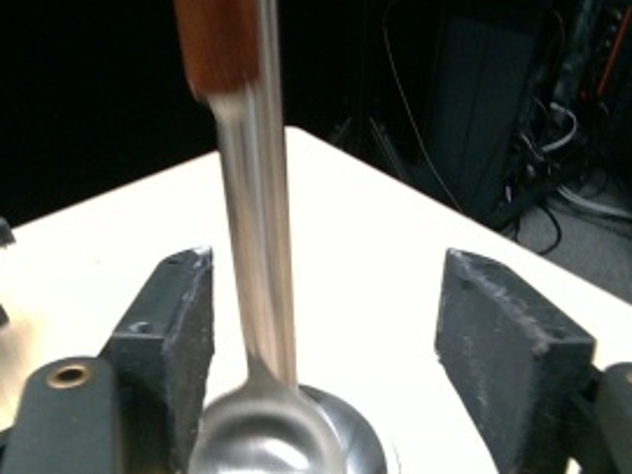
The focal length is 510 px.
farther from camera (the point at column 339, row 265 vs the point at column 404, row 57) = the point at column 404, row 57
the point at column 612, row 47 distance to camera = 155 cm
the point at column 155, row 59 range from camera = 108 cm
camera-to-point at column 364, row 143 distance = 150 cm
